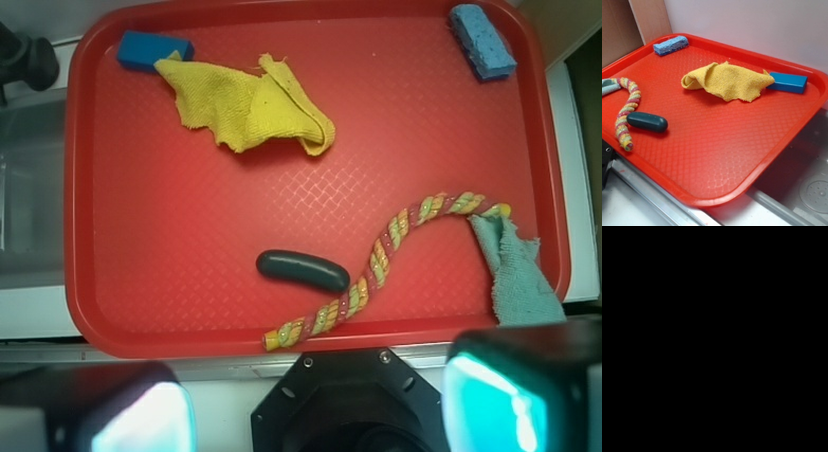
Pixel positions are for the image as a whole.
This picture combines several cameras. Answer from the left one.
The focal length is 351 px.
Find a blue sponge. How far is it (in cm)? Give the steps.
Location: (482, 41)
Edge pixels: (465, 51), (497, 32)
Size in pixels = √((497 - 465)² + (51 - 32)²) = 37 px
True size ≈ 3.4 cm
Distance = focal length · true size / size in pixels = 351 · 3.4 / 37 = 32.3 cm
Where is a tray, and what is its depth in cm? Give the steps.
Location: (169, 232)
Edge pixels: (65, 184), (558, 161)
Size in pixels = √((558 - 65)² + (184 - 161)²) = 494 px
True size ≈ 44.2 cm
Distance = focal length · true size / size in pixels = 351 · 44.2 / 494 = 31.4 cm
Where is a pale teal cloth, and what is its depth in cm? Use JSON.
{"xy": [519, 275], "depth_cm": 29.2}
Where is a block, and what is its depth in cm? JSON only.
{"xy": [153, 48], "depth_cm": 30.9}
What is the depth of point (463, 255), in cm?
31.0
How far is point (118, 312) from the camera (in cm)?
30.3
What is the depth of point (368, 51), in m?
0.320
